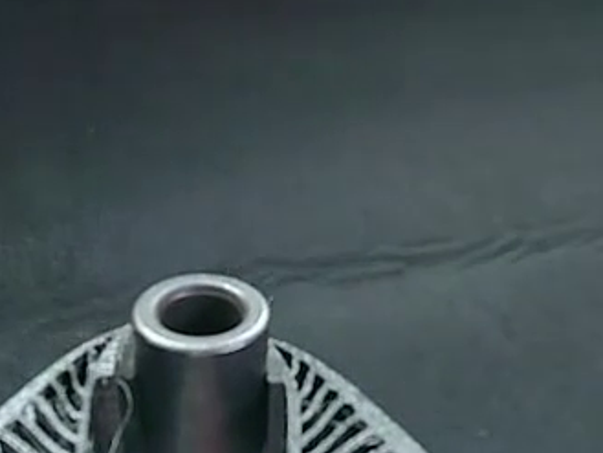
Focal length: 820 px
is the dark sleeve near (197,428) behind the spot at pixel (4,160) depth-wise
No.
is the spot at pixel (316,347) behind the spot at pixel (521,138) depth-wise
No.
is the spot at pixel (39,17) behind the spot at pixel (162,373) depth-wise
Yes.
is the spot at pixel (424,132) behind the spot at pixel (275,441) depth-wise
Yes.
